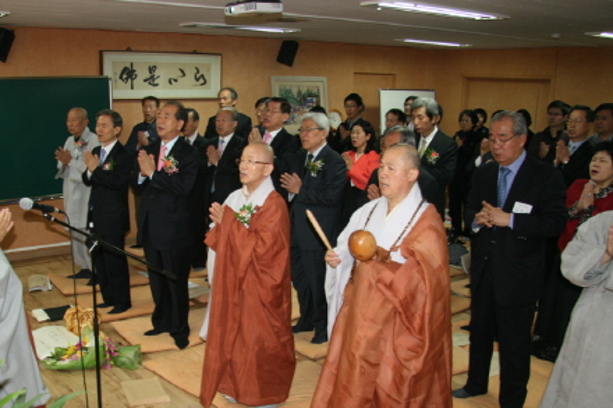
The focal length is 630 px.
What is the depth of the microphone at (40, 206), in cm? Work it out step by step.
Edges: (19, 206), (64, 212)
Real span parallel to the image plane ≈ 19.3 cm
Apparent span = √((64 − 19)² + (212 − 206)²) = 45 px
Distance = focal length × real span / apparent span = 630 × 19.3 / 45 = 270.2 cm
